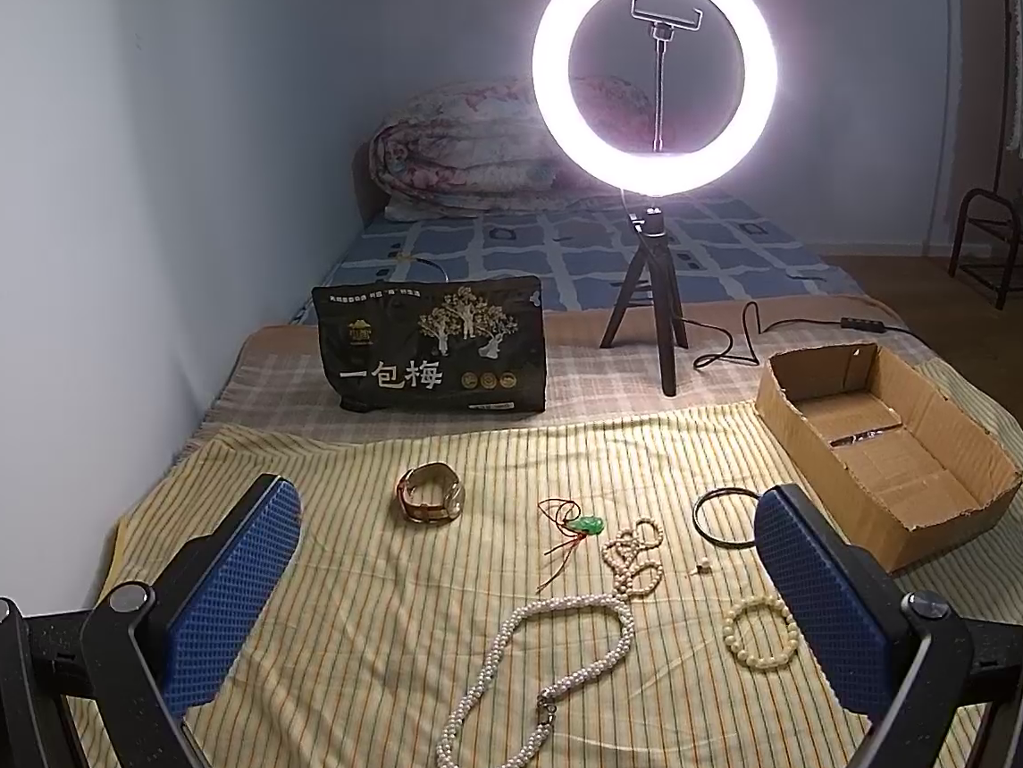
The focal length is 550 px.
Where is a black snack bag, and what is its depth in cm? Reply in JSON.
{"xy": [398, 345], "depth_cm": 56.0}
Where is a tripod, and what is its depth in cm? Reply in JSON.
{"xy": [651, 256], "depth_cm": 59.4}
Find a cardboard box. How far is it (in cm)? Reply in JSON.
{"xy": [900, 466], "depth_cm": 43.4}
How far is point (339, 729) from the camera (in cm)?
26.5
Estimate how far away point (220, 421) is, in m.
0.562
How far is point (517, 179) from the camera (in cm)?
130.7
